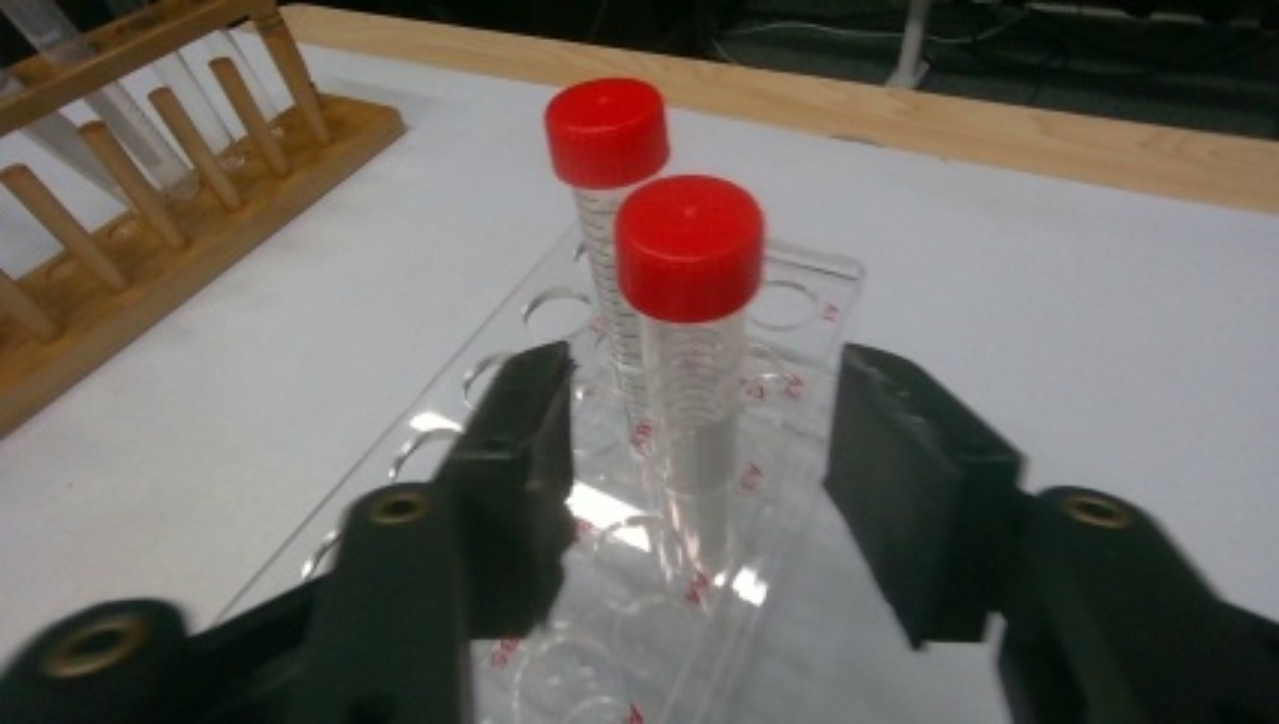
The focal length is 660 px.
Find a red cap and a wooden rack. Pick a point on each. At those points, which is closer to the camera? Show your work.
Red cap: pixel (689, 218), depth ≈ 8.8 cm
Wooden rack: pixel (82, 306), depth ≈ 27.3 cm
Depths: 8.8 < 27.3
Closer to the camera: red cap
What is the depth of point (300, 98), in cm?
32.2
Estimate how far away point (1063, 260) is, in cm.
25.4
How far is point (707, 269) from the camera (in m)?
0.084
